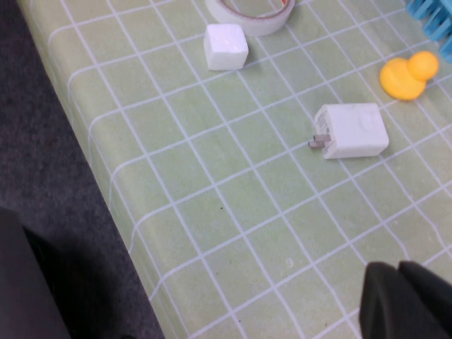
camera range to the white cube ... 38.0 cm.
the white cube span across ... 4.0 cm.
